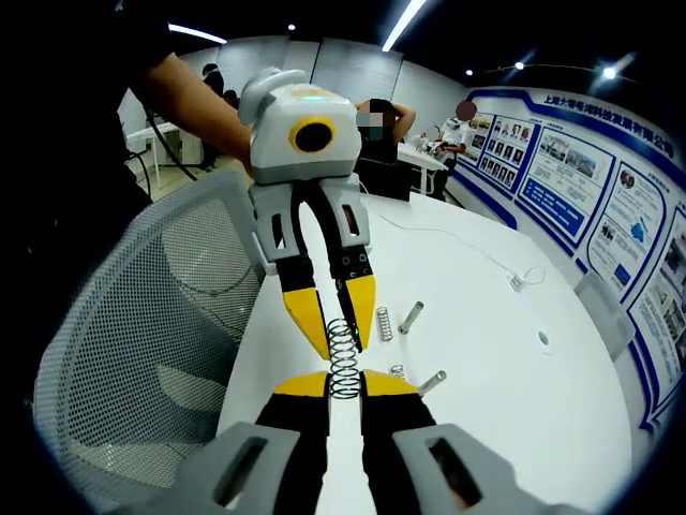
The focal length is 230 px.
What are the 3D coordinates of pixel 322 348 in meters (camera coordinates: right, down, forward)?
(-0.015, 0.050, 0.131)

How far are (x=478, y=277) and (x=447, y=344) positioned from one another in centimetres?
25.3

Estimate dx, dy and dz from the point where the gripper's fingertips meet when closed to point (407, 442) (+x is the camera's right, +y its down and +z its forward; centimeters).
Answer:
(1.3, -1.2, -7.8)

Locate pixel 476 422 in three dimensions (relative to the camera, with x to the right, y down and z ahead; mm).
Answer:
(169, 203, 206)

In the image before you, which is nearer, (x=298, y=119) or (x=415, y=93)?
(x=298, y=119)

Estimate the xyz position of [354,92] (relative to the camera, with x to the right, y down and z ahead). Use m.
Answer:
(0.144, -3.363, 3.447)

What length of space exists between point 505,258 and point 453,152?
211.2cm

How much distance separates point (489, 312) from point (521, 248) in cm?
61.0

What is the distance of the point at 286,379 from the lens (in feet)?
0.722

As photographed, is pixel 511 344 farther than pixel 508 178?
No

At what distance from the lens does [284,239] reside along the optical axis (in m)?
0.143

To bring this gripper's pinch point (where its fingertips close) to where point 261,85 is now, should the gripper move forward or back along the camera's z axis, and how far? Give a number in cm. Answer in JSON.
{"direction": "back", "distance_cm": 2.3}

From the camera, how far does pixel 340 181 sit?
0.524 feet

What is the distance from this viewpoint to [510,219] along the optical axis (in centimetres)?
233.8

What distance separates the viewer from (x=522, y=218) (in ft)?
6.922

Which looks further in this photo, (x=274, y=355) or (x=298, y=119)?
(x=274, y=355)

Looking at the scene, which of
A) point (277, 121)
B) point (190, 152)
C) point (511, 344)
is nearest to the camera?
point (277, 121)

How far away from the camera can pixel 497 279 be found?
49.3 cm

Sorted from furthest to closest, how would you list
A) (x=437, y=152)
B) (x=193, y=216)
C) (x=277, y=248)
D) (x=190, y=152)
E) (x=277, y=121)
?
(x=190, y=152), (x=437, y=152), (x=193, y=216), (x=277, y=248), (x=277, y=121)

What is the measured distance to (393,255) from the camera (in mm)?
457

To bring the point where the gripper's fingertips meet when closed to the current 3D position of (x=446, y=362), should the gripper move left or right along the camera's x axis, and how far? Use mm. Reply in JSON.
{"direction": "right", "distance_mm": 137}

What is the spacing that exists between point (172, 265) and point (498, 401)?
0.472m

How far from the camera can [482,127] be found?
2827 mm

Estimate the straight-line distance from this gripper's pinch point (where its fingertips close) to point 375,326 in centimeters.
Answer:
18.7

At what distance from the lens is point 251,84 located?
4.04 inches

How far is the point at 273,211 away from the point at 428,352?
26.9 centimetres

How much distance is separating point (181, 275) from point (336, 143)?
0.232m
